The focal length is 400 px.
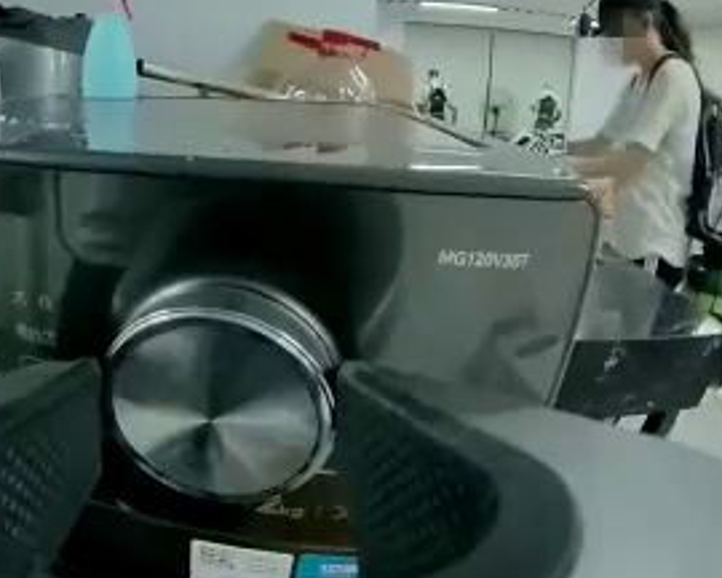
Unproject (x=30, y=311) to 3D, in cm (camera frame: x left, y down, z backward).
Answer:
(9.9, 1.3, -10.0)

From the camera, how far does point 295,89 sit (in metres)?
0.809

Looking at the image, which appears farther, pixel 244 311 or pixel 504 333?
pixel 504 333

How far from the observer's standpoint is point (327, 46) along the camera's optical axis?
0.765 metres

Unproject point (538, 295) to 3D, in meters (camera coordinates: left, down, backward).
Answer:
(-0.050, 0.003, -0.120)

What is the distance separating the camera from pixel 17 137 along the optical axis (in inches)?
3.29

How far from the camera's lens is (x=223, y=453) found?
0.113 m

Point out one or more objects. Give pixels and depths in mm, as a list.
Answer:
- washing machine (167, 207): 95 mm

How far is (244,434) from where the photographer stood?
0.103m

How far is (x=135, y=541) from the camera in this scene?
0.463ft

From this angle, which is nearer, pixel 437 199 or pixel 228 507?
pixel 437 199

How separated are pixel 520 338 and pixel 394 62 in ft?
4.853

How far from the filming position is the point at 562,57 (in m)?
6.177

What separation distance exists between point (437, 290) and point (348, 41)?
0.854 meters

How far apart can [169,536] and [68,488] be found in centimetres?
8.8

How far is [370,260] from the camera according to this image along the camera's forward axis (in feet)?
0.355

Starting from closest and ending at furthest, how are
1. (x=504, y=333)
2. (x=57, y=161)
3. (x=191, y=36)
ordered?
(x=57, y=161), (x=504, y=333), (x=191, y=36)

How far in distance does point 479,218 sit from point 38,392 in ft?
0.356
